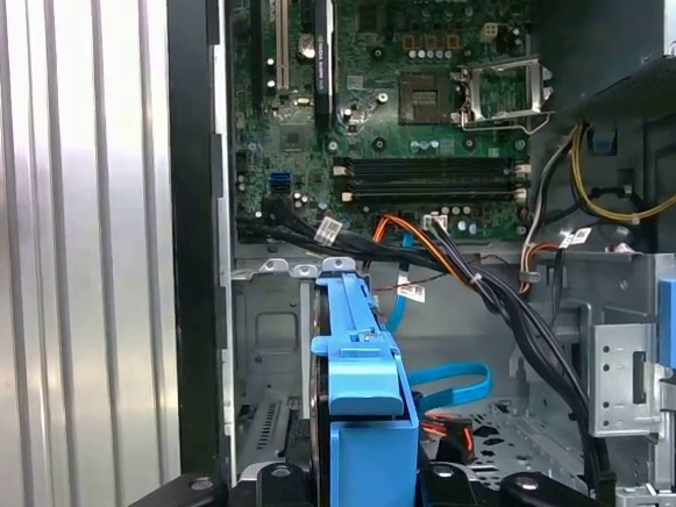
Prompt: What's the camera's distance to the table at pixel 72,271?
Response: Maybe 39.1 cm.

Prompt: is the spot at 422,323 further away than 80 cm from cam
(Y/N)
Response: N

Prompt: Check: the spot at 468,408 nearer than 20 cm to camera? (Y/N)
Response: N

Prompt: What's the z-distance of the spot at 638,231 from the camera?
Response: Somewhere near 40.0 cm.

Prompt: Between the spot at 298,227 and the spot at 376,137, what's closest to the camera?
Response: The spot at 298,227 is nearer.

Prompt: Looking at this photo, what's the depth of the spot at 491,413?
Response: Its depth is about 39.4 cm.

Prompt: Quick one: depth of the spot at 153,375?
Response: Looks like 39.6 cm.

